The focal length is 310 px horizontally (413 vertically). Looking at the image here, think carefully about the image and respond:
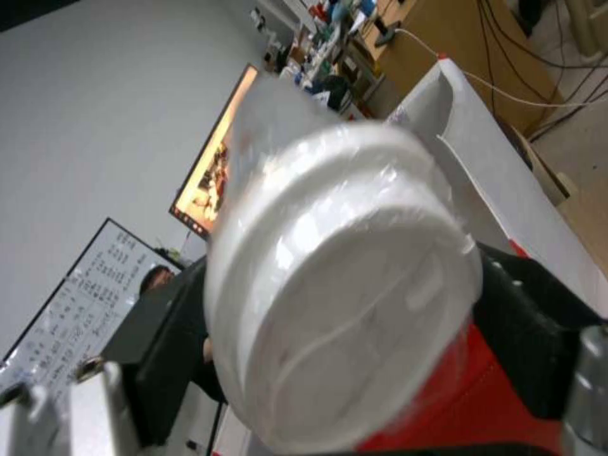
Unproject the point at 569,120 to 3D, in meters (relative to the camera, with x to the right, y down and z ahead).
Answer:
(1.180, -0.364, 1.351)

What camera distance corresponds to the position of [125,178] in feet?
9.364

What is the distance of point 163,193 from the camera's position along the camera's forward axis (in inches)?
119.44

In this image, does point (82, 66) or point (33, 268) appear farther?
point (82, 66)

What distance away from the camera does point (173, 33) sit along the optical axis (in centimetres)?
414.0

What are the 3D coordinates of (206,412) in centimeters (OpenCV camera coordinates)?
(-82.5, 116.9, 261.2)

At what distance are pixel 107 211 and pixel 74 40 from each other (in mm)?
1621

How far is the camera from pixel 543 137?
1432mm

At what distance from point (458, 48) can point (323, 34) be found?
1.411m

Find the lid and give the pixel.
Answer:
(342, 297)

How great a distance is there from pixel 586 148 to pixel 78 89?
12.548 feet

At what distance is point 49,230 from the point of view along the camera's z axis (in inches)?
90.64

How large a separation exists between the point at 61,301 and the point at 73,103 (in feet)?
5.074

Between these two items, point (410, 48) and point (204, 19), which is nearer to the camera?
point (410, 48)

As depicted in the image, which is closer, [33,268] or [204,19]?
[33,268]

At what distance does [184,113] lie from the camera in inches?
143.97

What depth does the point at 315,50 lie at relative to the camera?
100.14 inches

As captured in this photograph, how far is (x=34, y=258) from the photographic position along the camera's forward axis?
7.134ft
